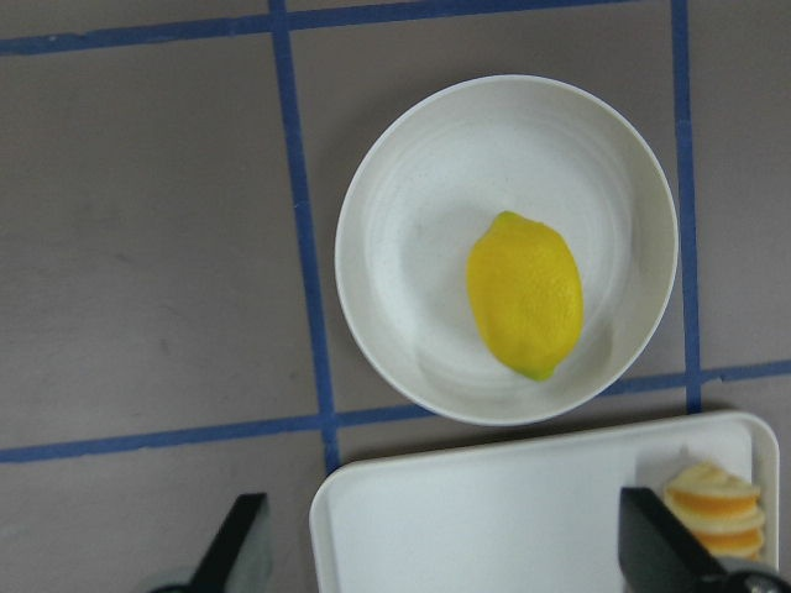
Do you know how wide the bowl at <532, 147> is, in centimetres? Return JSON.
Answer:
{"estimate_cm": 19.7}
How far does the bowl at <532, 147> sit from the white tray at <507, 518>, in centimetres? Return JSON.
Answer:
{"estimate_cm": 23.6}
